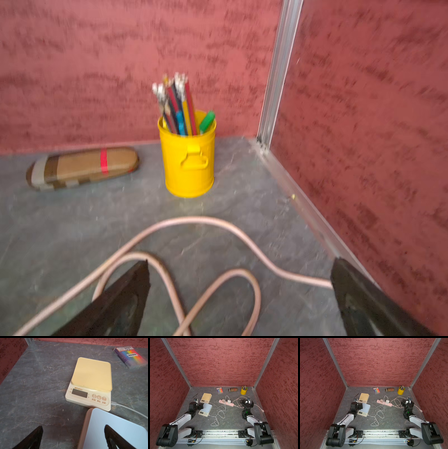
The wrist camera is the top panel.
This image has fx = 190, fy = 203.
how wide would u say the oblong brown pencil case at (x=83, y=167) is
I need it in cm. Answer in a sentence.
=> Edge to edge, the oblong brown pencil case at (x=83, y=167) spans 5.7 cm.
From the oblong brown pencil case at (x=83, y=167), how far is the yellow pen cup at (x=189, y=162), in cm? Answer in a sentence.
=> The actual distance between the oblong brown pencil case at (x=83, y=167) and the yellow pen cup at (x=189, y=162) is close to 18.7 cm.
